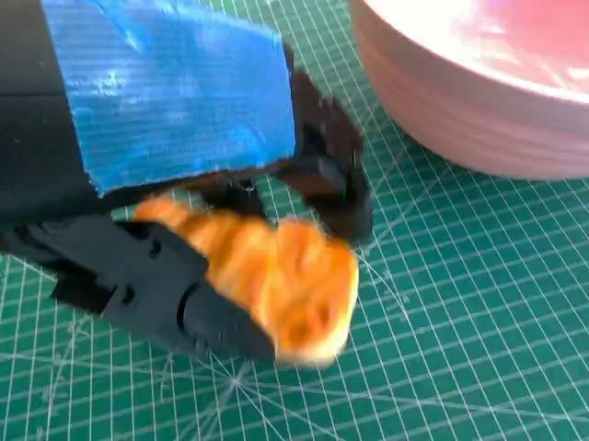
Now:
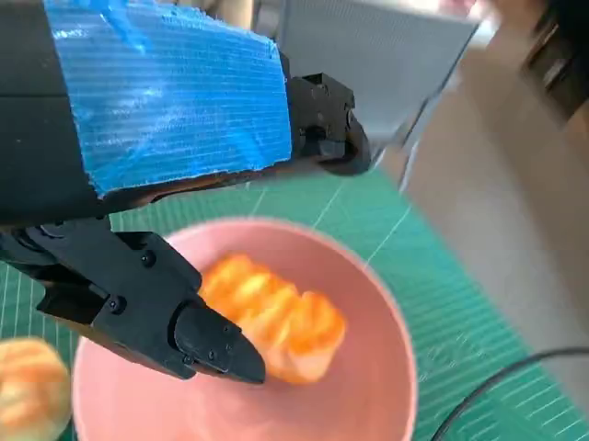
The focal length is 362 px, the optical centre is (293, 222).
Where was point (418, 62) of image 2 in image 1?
out of view
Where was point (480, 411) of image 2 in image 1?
out of view
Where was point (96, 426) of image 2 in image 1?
[388, 15]
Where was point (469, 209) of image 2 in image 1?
out of view
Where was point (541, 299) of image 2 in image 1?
out of view
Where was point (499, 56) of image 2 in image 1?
out of view
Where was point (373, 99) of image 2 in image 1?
out of view
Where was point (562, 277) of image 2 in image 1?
out of view
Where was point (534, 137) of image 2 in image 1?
out of view
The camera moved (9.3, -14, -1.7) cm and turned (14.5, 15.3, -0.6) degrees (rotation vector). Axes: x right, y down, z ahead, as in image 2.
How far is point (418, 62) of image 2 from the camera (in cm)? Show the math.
In image 1: out of view, so can't triangulate
Depth ≈ 78.4 cm
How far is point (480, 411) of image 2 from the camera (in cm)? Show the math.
In image 1: out of view, so can't triangulate
Depth ≈ 29.6 cm
